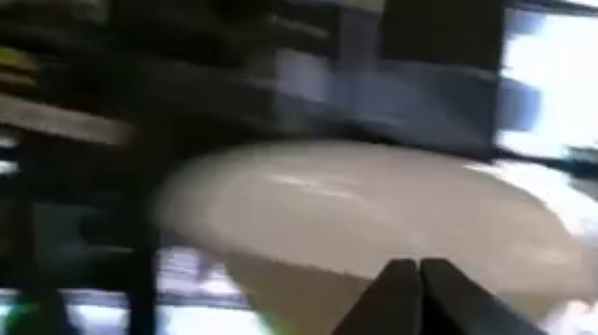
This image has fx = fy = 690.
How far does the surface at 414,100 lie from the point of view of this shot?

The camera is 3.23 m from the surface at 414,100.

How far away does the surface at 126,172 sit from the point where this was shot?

Maybe 0.23 m.

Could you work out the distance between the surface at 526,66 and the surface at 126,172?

I get 3.29 m.

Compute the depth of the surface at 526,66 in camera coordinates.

It's about 3.27 m away.

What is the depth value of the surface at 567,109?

Maybe 3.30 m.

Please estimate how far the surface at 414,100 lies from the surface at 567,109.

Straight line: 0.78 m.

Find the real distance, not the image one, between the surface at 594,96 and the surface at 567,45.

Somewhere around 0.29 m.

